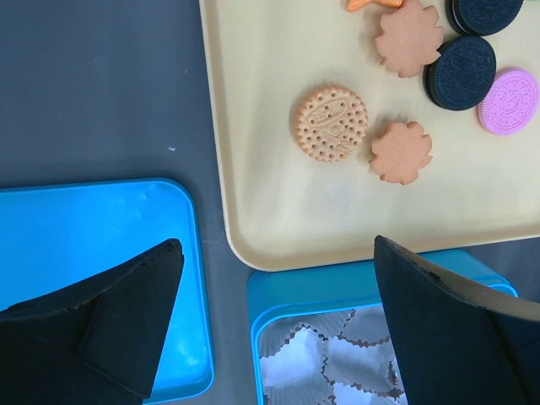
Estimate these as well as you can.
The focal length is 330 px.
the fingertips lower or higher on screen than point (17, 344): higher
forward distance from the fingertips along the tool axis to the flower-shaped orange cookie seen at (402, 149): 9 cm
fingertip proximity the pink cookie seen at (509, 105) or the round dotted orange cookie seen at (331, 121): the round dotted orange cookie
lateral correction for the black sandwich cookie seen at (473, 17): right
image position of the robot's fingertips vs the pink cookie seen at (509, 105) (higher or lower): lower
